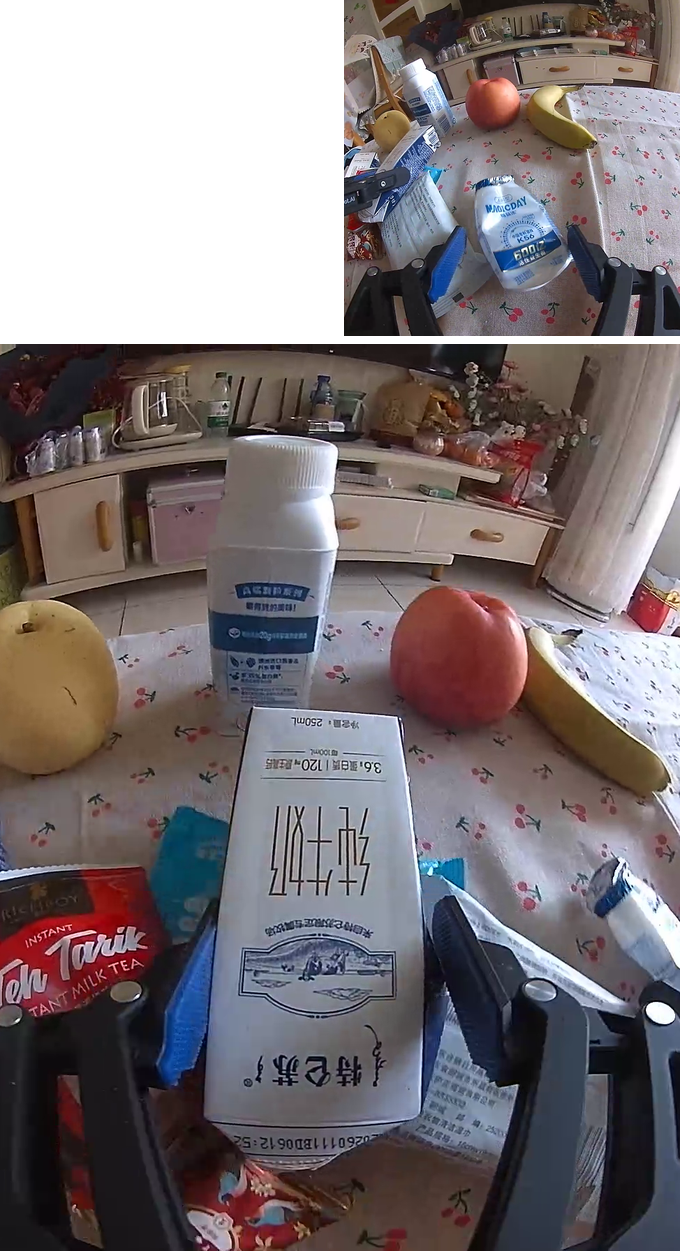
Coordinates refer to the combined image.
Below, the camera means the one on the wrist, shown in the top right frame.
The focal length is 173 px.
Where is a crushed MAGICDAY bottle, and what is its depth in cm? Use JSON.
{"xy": [520, 236], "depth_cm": 10.4}
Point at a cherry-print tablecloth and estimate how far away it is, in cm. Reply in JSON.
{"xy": [657, 195], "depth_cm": 12.8}
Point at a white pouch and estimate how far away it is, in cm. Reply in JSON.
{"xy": [419, 223], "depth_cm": 13.0}
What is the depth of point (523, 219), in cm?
11.3
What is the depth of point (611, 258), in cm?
7.2
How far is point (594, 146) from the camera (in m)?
0.175
